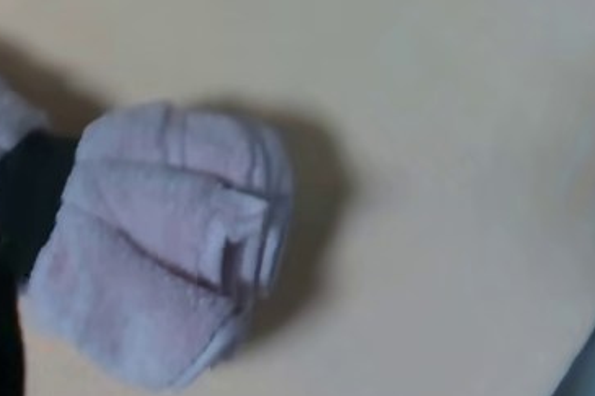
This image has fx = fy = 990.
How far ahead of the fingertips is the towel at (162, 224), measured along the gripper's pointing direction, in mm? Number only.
187
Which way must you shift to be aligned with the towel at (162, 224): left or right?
left
